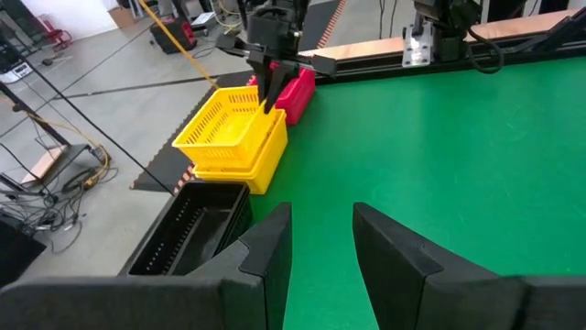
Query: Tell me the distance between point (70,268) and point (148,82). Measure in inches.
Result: 91.0
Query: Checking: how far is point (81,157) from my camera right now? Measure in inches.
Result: 104.3
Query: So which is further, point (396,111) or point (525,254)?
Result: point (396,111)
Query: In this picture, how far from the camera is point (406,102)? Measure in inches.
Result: 20.7
